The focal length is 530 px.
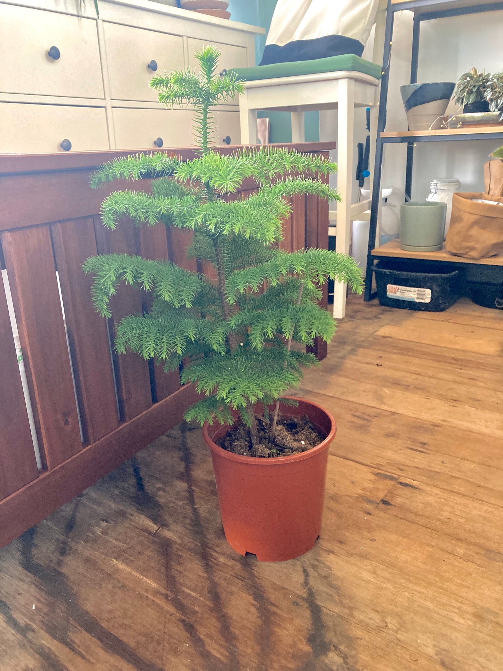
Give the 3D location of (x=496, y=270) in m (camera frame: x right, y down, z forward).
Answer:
(0.94, -0.25, 2.01)

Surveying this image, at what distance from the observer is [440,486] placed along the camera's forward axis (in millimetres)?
1078

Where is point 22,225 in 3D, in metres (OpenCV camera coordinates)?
(-0.36, -0.17, 0.83)

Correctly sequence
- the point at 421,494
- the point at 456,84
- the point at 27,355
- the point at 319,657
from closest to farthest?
1. the point at 319,657
2. the point at 27,355
3. the point at 421,494
4. the point at 456,84

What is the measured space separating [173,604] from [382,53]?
2.42 m

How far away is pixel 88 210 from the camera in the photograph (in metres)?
0.93

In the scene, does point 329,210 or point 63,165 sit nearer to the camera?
point 63,165

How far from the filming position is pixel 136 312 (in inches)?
42.8

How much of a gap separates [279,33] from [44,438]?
1761 mm

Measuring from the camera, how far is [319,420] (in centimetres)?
97

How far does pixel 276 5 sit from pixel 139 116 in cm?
70

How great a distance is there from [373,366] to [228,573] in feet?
3.08

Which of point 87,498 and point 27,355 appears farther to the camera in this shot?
point 87,498

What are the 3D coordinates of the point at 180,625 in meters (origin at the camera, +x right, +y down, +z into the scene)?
(-0.11, 0.43, 0.78)

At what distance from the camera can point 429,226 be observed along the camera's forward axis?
2119 mm

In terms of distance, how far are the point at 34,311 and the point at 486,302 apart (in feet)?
6.02

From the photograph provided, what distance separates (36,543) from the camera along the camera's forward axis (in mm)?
961

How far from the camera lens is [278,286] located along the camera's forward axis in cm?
91

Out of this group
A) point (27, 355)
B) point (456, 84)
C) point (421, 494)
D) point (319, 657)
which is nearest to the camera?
point (319, 657)

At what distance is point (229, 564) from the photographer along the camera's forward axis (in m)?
0.90

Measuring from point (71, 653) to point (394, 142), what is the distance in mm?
2027

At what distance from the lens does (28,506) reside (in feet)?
3.06
